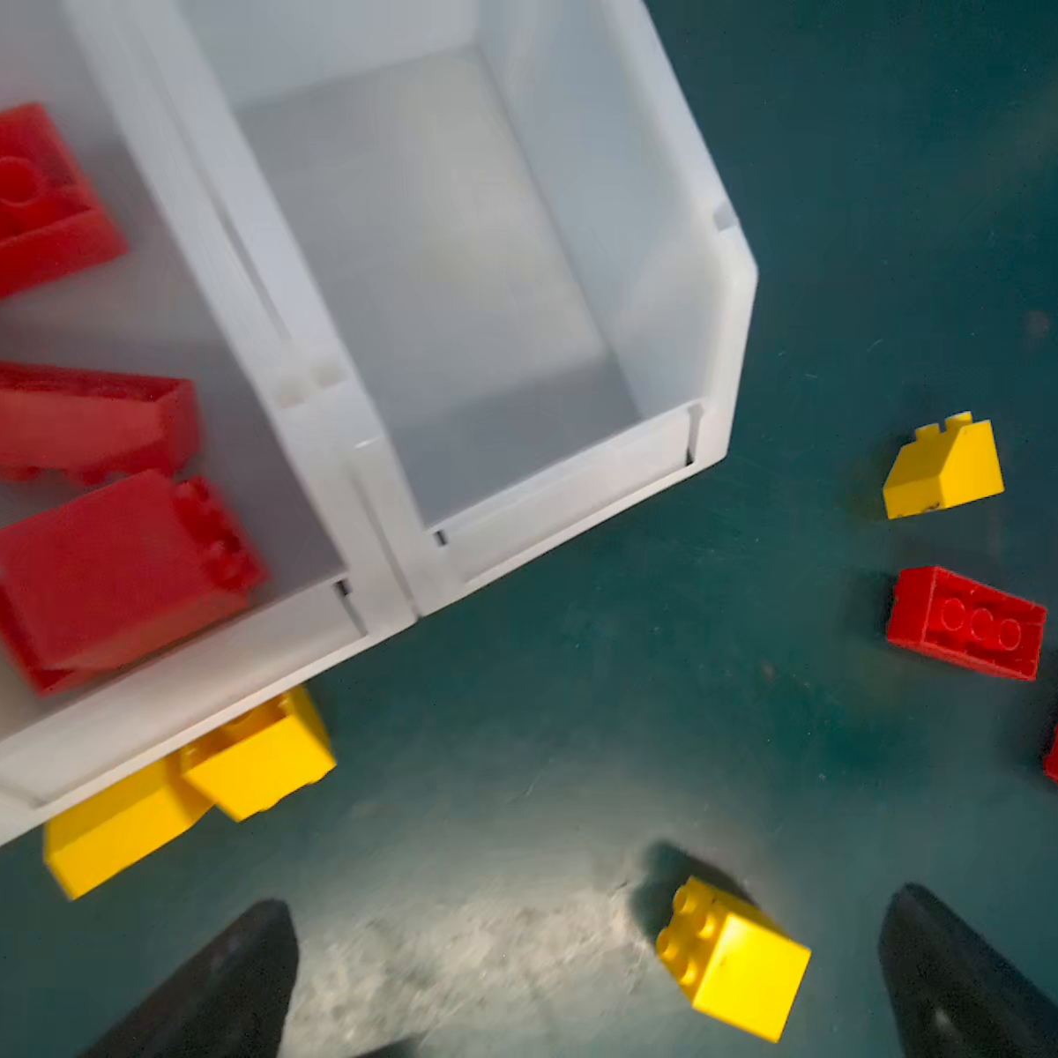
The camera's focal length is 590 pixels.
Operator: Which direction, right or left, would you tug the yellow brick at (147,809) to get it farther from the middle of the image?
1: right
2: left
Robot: 2
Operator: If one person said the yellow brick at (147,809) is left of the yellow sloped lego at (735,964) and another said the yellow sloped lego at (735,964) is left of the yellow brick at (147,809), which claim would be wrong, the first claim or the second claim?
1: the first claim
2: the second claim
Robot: 2
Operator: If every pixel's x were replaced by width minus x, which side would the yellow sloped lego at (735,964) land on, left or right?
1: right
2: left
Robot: 2
